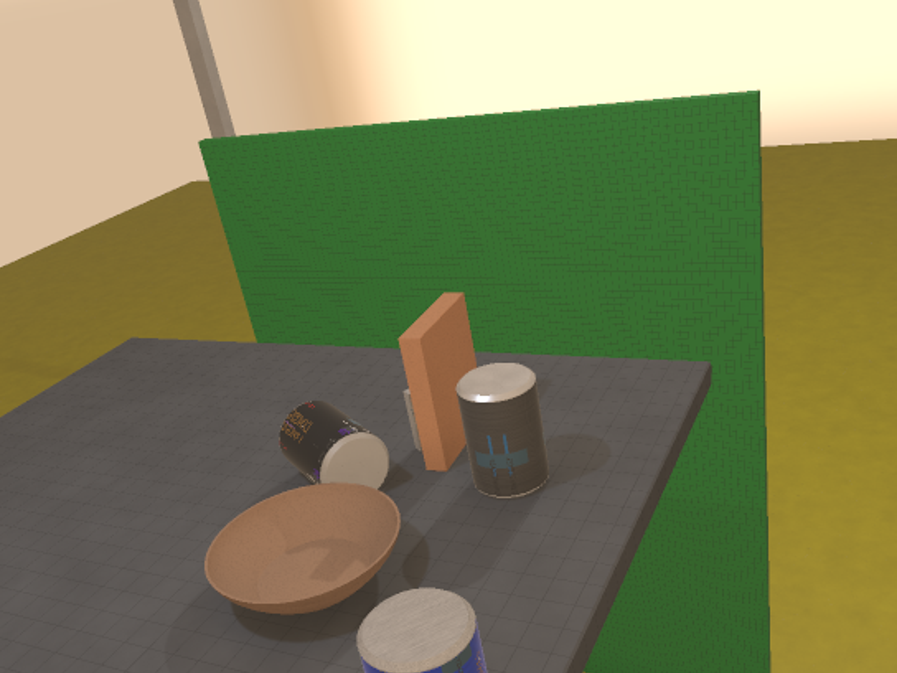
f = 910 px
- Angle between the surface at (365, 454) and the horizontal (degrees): 90
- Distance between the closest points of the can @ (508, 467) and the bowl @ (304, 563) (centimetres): 9.1
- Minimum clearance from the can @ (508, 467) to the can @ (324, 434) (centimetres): 8.1
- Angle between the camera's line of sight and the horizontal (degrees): 23
